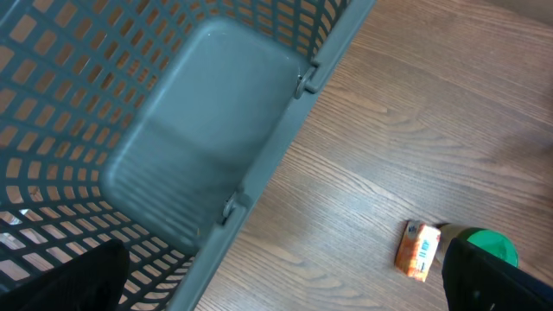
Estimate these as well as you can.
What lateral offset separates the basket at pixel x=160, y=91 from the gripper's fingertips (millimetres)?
About 198 millimetres left.
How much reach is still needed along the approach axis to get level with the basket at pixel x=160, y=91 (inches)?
15.7 inches more.
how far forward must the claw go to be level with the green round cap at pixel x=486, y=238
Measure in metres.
0.198 metres in the pointing direction.
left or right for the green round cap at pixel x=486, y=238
Looks like right.
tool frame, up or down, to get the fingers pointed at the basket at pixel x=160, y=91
Shift down.
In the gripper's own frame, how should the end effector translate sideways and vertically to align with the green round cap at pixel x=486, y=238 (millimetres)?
Shift 263 millimetres right and 174 millimetres down.
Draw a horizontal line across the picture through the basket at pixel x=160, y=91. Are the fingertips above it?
No.
